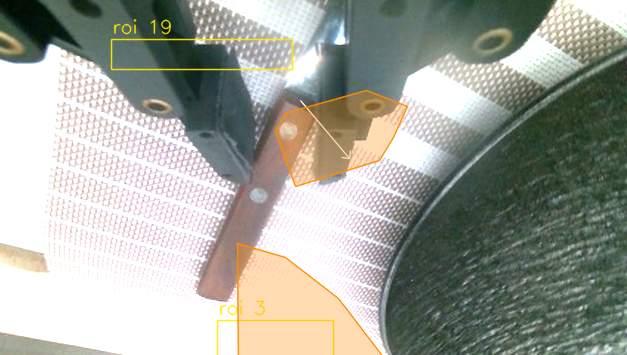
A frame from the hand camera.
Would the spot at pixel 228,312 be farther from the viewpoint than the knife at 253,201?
yes
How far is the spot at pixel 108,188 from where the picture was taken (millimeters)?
120 mm
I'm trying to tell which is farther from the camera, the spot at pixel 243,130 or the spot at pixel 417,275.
the spot at pixel 417,275
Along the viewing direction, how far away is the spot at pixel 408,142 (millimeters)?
116 mm
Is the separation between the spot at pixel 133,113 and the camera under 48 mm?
no
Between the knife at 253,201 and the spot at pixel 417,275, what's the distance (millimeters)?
71 mm
